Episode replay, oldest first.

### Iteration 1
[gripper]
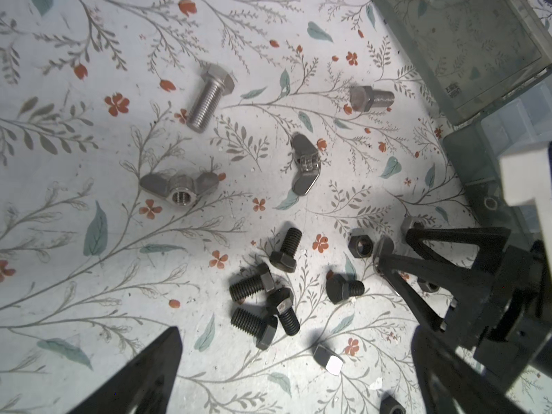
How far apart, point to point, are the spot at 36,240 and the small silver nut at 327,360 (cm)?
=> about 22 cm
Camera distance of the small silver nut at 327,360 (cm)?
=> about 18 cm

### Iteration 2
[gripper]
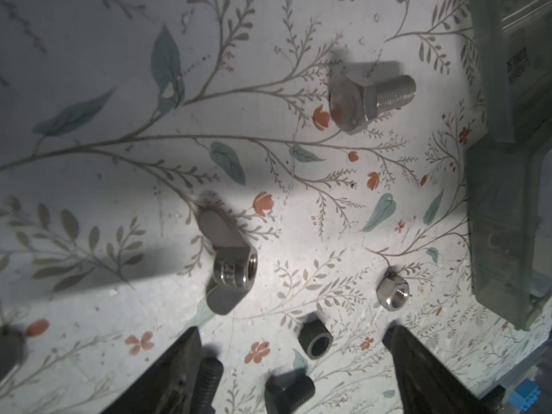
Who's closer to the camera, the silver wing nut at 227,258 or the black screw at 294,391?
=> the silver wing nut
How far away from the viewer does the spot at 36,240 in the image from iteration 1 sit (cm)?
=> about 17 cm
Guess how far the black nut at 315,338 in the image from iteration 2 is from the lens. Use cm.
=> about 15 cm

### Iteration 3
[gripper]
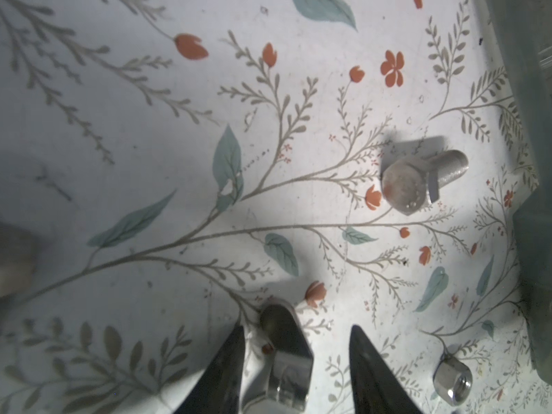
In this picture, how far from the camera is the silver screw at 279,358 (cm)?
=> about 9 cm
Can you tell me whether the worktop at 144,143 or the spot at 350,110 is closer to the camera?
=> the worktop at 144,143

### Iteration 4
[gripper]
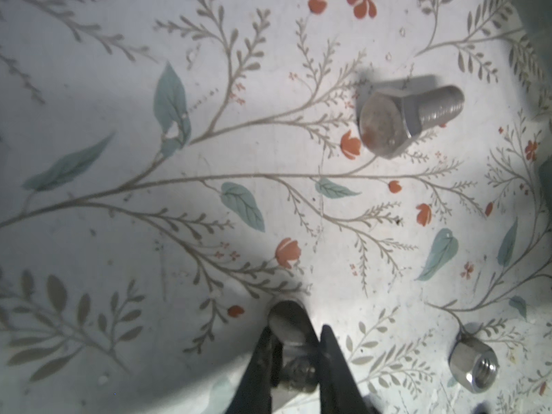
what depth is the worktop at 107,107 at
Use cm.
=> about 8 cm
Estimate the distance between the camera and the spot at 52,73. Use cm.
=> about 8 cm
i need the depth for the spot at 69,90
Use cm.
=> about 8 cm

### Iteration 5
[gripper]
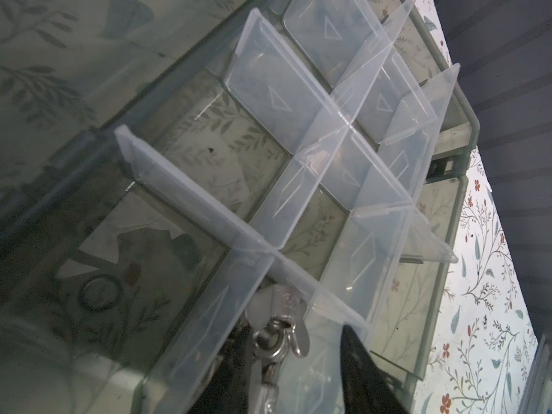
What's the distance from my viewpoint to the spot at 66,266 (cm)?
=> about 11 cm
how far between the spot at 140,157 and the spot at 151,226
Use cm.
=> about 5 cm
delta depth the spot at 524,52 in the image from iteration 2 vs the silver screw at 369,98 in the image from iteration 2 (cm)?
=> about 4 cm
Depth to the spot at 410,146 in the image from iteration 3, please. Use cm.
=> about 12 cm
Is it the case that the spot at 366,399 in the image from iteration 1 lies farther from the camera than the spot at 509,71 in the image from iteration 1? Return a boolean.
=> false
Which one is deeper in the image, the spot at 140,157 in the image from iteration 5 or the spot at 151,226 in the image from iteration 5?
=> the spot at 151,226 in the image from iteration 5
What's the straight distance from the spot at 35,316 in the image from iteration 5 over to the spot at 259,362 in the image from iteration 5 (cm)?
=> about 9 cm
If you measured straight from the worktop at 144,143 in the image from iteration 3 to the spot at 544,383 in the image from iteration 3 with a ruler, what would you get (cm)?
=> about 42 cm
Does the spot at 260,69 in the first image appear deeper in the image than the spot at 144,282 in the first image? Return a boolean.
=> true
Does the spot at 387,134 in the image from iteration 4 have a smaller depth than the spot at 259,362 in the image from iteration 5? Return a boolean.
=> true
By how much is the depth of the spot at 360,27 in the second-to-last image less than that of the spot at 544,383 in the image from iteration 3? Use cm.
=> 13 cm
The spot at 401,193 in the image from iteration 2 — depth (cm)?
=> about 16 cm
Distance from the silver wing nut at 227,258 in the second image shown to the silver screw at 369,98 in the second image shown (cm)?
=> about 10 cm
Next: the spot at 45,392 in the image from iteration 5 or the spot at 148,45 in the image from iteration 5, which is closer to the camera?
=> the spot at 45,392 in the image from iteration 5
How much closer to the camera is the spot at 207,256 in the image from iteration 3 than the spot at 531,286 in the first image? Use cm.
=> 4 cm
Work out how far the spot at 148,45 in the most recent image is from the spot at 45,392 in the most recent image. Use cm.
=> about 16 cm
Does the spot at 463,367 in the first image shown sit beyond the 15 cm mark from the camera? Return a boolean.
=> false
